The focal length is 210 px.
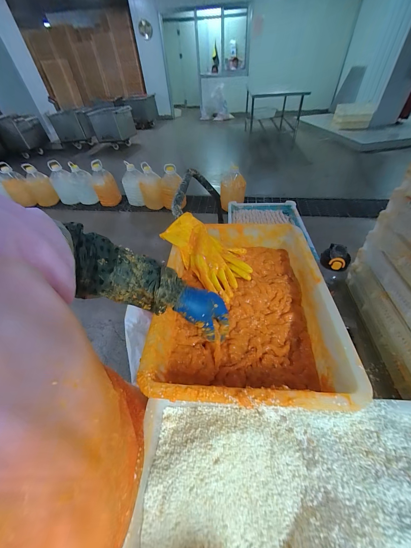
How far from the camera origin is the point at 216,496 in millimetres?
322

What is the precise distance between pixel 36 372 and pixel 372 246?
798mm

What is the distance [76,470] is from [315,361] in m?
0.479

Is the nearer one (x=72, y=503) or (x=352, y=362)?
(x=72, y=503)

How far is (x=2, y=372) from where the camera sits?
16.0cm

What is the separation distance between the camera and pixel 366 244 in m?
0.661

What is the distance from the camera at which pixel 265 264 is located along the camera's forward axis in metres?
0.700

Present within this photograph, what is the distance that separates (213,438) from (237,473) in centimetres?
6.2

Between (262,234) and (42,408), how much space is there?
0.713m

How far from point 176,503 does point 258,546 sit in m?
0.141

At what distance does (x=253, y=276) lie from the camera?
652 mm

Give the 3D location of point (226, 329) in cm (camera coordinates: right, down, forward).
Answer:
(4.3, 11.2, 43.5)

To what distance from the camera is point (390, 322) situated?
53.0 centimetres

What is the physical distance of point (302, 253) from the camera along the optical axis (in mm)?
658

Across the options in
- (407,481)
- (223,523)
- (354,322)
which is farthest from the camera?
(354,322)

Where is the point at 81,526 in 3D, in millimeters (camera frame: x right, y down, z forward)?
(-97, 198, 167)

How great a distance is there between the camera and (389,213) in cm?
57.5

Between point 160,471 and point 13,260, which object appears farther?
point 160,471

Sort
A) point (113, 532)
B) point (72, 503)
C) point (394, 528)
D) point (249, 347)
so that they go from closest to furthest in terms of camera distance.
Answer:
1. point (72, 503)
2. point (113, 532)
3. point (394, 528)
4. point (249, 347)

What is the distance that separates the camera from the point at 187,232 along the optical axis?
0.711 m

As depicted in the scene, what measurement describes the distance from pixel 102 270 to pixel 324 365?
485 mm

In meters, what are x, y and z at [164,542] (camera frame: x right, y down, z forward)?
(-0.056, 0.366, 0.290)

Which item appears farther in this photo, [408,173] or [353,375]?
[408,173]
